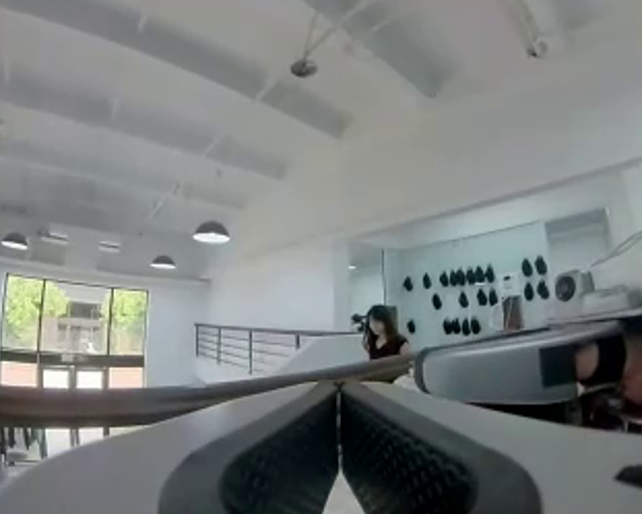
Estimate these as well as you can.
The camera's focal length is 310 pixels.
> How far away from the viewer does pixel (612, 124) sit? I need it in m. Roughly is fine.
Approximately 1.79 meters.
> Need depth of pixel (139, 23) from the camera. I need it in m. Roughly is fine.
About 2.31 meters from the camera.
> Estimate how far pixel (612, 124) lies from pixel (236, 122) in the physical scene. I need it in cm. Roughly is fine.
I'd say 413 centimeters.
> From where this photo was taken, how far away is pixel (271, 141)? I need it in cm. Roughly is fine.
That's 434 centimeters.
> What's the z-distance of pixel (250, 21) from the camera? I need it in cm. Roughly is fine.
Maybe 241 centimeters.
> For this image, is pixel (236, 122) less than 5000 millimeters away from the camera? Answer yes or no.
yes
